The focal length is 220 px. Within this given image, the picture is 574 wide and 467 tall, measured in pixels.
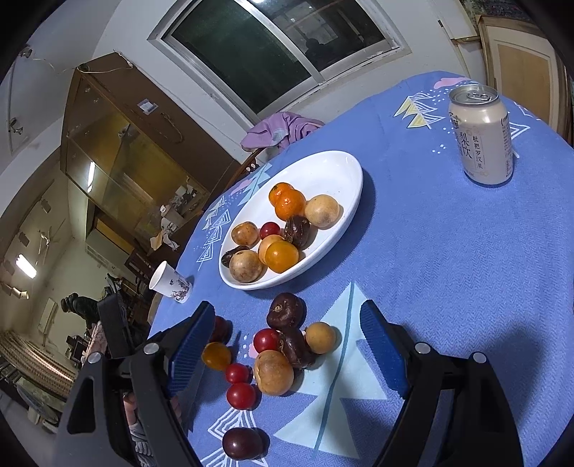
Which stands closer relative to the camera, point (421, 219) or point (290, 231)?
point (421, 219)

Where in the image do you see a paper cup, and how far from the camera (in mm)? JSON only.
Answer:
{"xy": [169, 282], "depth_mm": 412}

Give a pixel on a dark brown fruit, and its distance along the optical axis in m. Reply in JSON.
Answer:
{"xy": [286, 311], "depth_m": 0.216}

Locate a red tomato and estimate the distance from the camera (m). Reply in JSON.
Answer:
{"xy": [266, 340], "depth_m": 0.203}

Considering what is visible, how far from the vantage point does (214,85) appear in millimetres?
1155

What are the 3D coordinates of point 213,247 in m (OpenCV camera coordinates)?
(-0.179, 0.006, 0.508)

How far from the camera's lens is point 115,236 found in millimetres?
3338

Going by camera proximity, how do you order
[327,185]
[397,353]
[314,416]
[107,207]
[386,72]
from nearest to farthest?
[397,353] < [314,416] < [327,185] < [386,72] < [107,207]

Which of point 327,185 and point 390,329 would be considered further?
point 327,185

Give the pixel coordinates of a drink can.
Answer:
(481,135)

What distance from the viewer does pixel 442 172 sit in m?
0.20

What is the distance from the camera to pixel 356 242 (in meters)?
0.23

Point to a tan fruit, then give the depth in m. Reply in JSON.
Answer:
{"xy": [273, 372], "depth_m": 0.165}

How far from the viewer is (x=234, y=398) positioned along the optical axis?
17.8cm

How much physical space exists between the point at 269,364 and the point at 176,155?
1.29 meters

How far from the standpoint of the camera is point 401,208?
218 mm

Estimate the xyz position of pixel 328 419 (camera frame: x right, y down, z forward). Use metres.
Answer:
(0.032, 0.142, 0.137)

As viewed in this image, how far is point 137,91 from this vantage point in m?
0.90

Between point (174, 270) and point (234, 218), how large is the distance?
19.0 cm

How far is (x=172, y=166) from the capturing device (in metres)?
1.11

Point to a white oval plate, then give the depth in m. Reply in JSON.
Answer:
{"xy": [344, 172], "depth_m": 0.296}

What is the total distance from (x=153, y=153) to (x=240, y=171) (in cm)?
57.9

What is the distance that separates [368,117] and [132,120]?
4.041 ft
